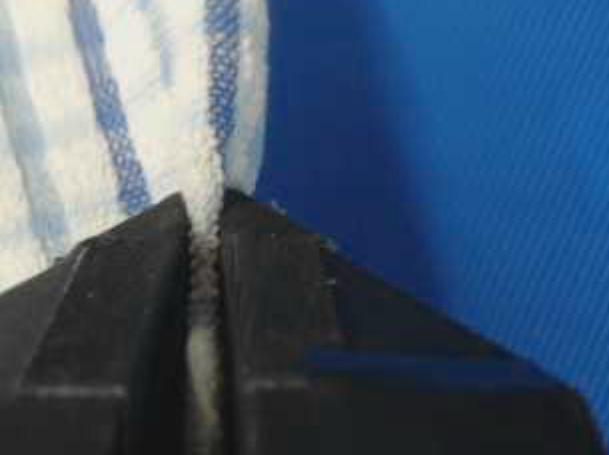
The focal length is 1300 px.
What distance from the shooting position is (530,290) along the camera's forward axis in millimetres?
189

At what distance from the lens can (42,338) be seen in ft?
0.32

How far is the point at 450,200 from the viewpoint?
0.627ft

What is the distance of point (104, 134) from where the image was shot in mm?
185

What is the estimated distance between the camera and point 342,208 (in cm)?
19.2

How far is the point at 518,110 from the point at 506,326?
32mm

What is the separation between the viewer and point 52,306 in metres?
0.11

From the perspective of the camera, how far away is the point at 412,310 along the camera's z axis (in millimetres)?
106

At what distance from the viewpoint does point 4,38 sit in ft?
0.61

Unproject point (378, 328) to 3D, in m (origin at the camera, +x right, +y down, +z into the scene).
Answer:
(0.006, 0.008, 0.102)

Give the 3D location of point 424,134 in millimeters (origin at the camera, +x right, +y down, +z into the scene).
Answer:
(18, -14, 193)

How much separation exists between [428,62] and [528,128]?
0.058ft

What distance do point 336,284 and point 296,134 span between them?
0.273 feet

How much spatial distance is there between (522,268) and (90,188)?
6.3 cm

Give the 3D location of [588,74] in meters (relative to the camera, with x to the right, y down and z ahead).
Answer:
(0.042, -0.023, 0.195)

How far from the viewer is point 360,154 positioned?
19.2cm

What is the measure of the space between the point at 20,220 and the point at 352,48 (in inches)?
2.18

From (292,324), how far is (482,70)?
101 mm
